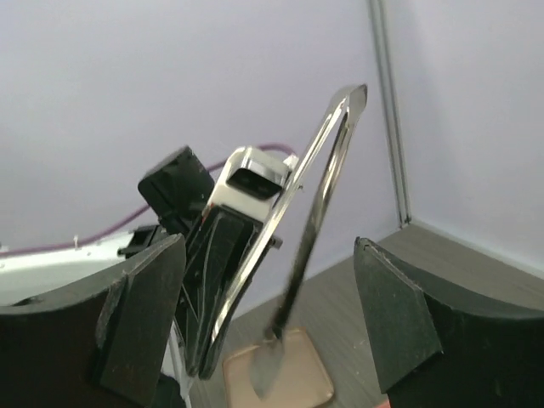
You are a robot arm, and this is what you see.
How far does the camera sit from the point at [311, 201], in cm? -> 87.2 centimetres
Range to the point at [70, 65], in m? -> 0.594 metres
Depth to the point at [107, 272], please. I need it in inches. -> 3.8 inches
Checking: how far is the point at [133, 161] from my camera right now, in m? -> 0.682 metres
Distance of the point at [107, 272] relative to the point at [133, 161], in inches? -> 25.2 inches
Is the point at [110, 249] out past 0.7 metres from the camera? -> Nope
